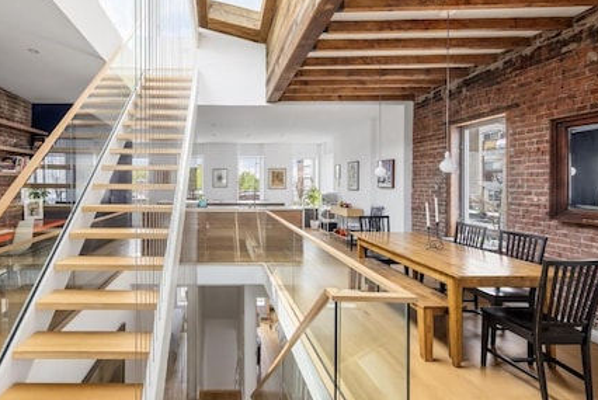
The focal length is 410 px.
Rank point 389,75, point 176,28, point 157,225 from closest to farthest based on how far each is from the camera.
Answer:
1. point 157,225
2. point 176,28
3. point 389,75

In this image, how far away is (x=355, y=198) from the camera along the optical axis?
985 cm

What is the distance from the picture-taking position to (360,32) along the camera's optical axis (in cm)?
370

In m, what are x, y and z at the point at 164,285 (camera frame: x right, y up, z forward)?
(-0.93, -0.59, 2.71)

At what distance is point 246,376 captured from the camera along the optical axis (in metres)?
6.89

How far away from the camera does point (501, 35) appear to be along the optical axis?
4.25 metres

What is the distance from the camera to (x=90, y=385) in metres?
2.02

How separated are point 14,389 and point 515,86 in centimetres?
502

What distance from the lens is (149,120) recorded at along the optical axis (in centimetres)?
271

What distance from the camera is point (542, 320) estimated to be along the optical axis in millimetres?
2713

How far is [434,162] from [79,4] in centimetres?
498

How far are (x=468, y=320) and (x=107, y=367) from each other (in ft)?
12.3

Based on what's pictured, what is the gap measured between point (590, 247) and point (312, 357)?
2511mm

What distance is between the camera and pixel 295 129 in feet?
33.6

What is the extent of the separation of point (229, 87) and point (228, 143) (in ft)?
22.6

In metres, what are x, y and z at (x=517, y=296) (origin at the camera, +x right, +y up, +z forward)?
(1.64, -0.74, 3.42)

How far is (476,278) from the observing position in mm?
2893

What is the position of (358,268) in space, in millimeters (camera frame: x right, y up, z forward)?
(298, -362, 2226)

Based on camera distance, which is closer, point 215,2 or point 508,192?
point 508,192

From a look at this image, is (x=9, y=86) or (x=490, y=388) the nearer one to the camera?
(x=490, y=388)

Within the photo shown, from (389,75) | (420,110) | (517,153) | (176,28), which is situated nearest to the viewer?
(176,28)

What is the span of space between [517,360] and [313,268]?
171 centimetres

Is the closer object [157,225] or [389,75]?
[157,225]
